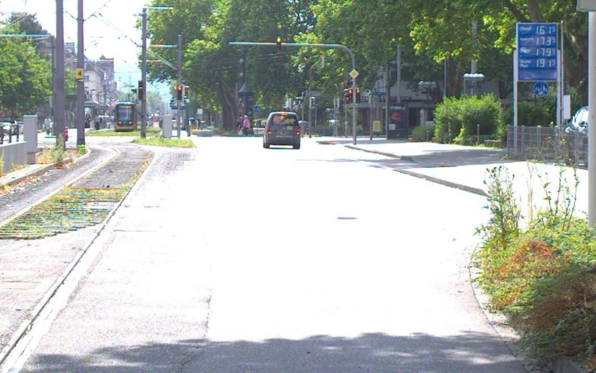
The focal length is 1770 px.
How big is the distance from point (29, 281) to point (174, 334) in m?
4.21

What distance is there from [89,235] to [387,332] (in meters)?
9.83

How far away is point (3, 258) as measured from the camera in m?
18.5

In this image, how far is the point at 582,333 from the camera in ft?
35.5

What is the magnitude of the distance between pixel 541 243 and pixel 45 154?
33.4 meters

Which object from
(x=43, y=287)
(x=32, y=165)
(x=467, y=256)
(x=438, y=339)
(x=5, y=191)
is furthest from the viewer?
(x=32, y=165)

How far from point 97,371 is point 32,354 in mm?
818

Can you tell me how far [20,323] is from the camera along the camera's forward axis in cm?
1288

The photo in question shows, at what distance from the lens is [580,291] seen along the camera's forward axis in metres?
11.5

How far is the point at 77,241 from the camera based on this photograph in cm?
2112

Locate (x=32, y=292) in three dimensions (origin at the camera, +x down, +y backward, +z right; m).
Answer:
(0.89, -15.00, -2.25)

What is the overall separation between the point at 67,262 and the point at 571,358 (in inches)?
329

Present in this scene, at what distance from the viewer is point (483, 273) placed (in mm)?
17639

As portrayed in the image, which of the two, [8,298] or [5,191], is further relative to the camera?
[5,191]

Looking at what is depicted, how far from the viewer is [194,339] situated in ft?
40.2

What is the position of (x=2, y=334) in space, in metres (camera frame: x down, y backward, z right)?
(1.01, -12.20, -2.04)

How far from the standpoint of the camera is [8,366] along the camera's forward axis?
10.7 metres

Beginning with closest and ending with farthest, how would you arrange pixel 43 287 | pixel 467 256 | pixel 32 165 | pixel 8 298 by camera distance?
pixel 8 298
pixel 43 287
pixel 467 256
pixel 32 165

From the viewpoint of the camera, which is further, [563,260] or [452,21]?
[452,21]

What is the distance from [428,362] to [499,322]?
2.34 metres

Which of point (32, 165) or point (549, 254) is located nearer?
point (549, 254)

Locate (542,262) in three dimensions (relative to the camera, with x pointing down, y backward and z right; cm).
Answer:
(62, -1469, 202)

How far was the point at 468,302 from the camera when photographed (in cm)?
1483
